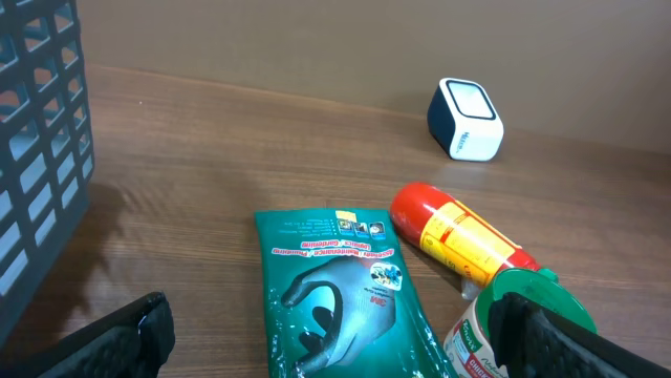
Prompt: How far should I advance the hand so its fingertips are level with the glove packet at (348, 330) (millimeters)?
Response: 105

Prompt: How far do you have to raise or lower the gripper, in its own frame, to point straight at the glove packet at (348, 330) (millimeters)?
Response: down by 126

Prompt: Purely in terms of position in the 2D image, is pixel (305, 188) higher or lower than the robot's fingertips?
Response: Higher.

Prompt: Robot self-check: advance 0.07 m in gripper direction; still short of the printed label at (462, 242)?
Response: Yes.

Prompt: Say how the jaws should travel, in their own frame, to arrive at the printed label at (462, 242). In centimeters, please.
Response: right by 10.9, down by 9.8, forward by 17.6

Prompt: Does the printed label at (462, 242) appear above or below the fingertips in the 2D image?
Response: Above.

